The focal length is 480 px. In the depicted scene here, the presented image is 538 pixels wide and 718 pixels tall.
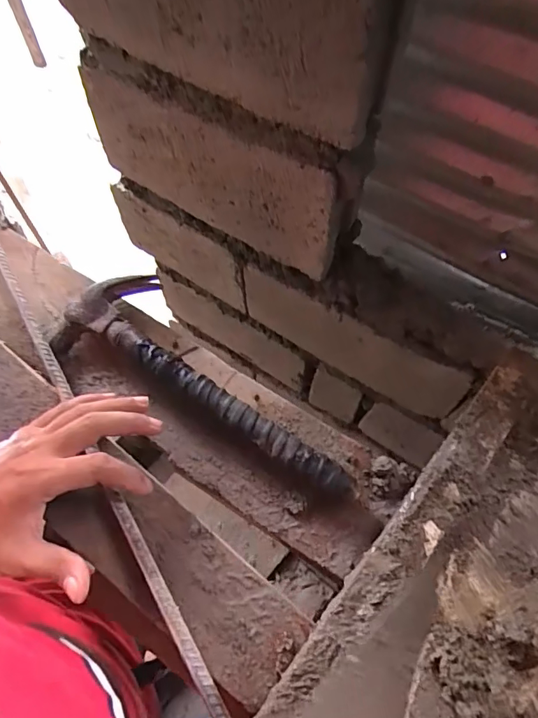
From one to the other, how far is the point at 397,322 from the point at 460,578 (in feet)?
1.190

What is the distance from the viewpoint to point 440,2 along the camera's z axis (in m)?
0.504

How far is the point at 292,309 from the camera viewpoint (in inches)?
31.00

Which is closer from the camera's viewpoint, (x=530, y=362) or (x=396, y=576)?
(x=396, y=576)

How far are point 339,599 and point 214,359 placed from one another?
0.239 m

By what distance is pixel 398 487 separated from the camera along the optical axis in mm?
419

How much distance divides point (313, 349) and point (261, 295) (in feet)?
0.459

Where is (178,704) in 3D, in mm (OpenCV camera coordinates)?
(-225, 855, 1179)

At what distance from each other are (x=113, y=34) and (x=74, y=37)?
2.019 m

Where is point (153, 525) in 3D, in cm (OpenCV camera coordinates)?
(-9.5, 13.7, 39.0)

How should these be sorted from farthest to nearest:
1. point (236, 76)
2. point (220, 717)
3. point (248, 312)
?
point (248, 312) > point (236, 76) > point (220, 717)

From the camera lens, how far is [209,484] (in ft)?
1.418

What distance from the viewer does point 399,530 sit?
382mm

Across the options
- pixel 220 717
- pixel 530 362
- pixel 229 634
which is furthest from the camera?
pixel 530 362

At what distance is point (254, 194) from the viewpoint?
0.610 metres

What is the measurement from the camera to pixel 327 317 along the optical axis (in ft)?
2.429

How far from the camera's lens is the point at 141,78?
557 millimetres

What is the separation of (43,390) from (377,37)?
42.3 centimetres

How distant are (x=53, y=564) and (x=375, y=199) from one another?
656 mm

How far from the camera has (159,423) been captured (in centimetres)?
38.6

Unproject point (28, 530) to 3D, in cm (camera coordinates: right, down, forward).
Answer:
(-16.8, 11.9, 33.2)

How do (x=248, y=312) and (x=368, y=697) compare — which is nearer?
(x=368, y=697)

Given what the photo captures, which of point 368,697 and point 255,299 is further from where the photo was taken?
point 255,299
